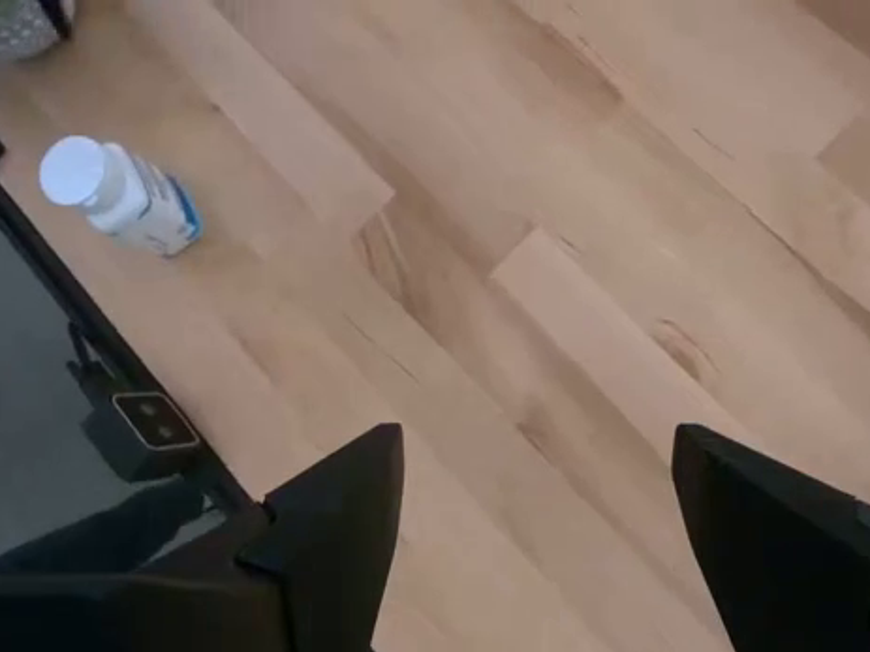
Describe the move, relative to the hand, that would put the fingertips at the white bottle. Give it in inches. Tell me briefly.
Head 8.6 inches left, 0.9 inches up and 9.3 inches forward.
